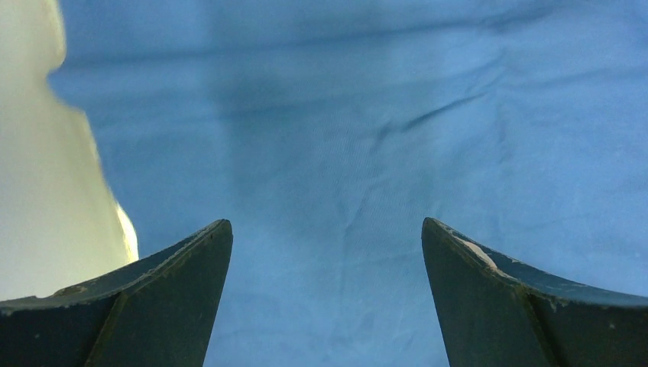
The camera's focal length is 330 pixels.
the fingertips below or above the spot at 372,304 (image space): above
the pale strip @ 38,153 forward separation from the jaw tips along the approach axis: 9 cm
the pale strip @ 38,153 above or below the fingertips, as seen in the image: above
